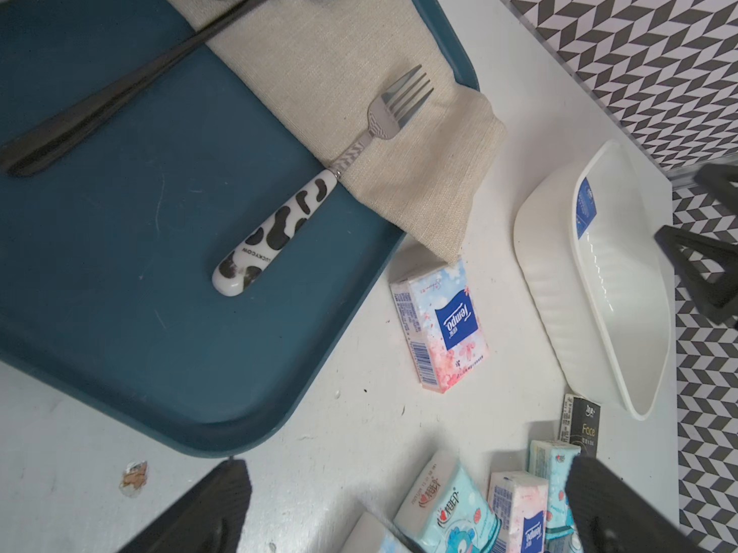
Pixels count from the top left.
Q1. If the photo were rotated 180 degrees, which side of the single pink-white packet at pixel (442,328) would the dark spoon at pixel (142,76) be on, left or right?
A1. Right.

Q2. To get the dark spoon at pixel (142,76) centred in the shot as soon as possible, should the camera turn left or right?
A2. Left.

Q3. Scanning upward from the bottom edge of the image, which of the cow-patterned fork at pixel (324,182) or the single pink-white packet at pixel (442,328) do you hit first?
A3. The single pink-white packet.

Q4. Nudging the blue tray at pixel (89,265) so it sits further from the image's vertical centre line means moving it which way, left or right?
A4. Left.

